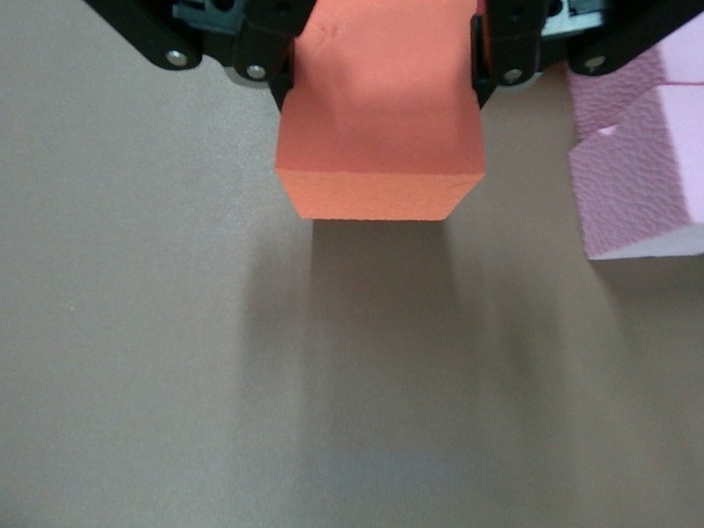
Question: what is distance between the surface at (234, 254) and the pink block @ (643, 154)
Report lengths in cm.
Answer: 18.3

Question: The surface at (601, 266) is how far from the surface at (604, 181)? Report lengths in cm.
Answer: 4.3

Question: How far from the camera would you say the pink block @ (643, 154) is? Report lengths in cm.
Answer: 17.9

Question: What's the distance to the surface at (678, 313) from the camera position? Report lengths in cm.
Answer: 21.2

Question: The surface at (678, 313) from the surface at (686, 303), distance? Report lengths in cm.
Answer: 0.7

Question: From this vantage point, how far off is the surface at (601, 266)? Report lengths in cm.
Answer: 21.4

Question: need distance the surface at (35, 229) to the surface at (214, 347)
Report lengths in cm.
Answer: 9.7

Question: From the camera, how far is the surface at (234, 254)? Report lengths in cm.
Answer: 19.7

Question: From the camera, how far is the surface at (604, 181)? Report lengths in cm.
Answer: 20.2

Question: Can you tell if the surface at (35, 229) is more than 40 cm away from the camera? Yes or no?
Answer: No

